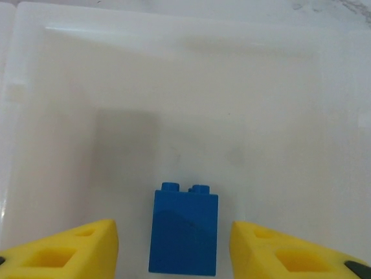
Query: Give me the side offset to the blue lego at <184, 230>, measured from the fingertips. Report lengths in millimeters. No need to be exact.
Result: 4 to the right
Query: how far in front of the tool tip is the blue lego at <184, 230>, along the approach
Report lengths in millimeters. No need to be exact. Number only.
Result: 19
